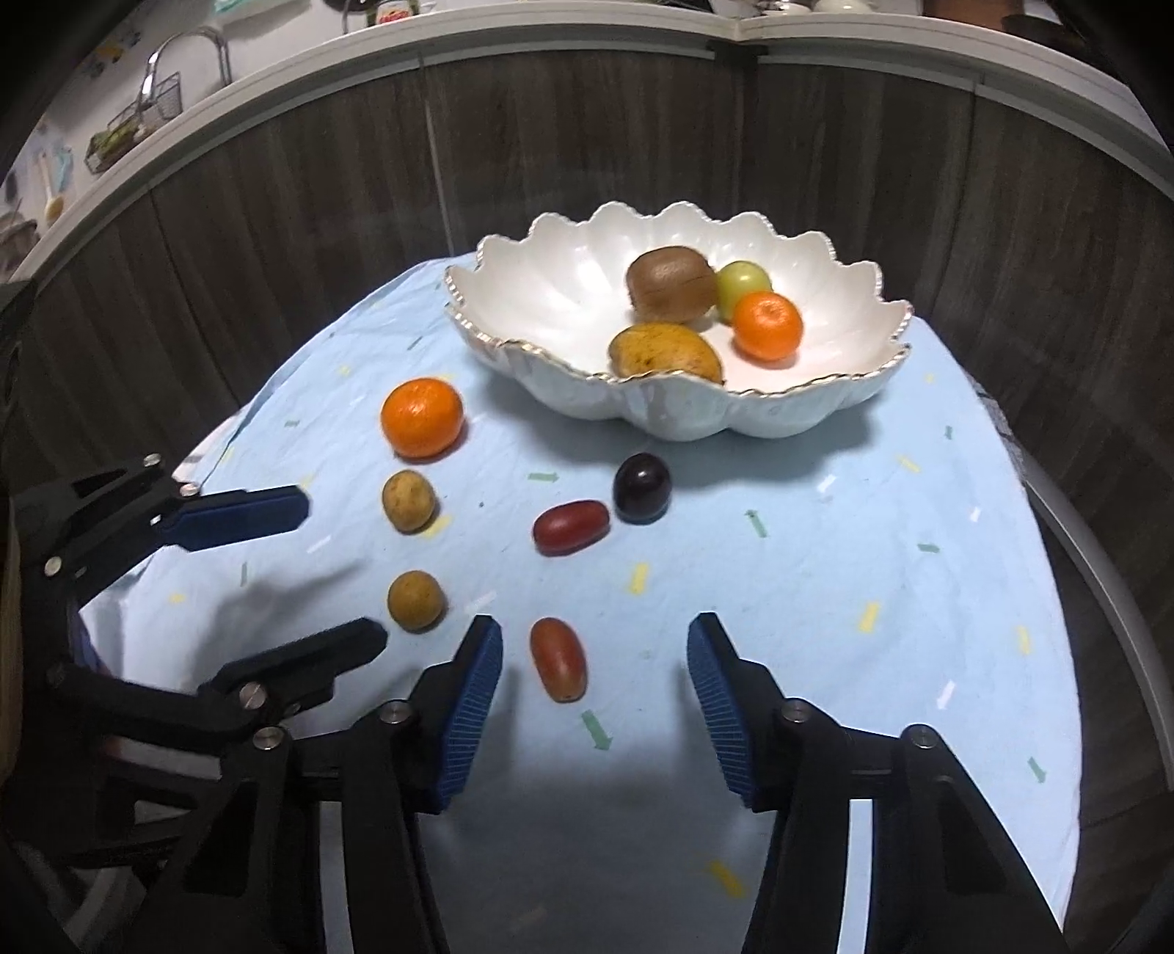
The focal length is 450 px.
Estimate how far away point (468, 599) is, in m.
0.177
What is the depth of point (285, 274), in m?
0.442
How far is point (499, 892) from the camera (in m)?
0.102
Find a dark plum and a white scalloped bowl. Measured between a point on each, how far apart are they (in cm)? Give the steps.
Dark plum: at (640, 485), depth ≈ 18.9 cm
White scalloped bowl: at (558, 294), depth ≈ 32.2 cm
Gap across the image ≈ 16.2 cm
Depth gap = 32.2 - 18.9 = 13.3 cm
Distance = √(gap across the image² + depth gap²) = √(16.2² + 13.3²) = 21.0 cm
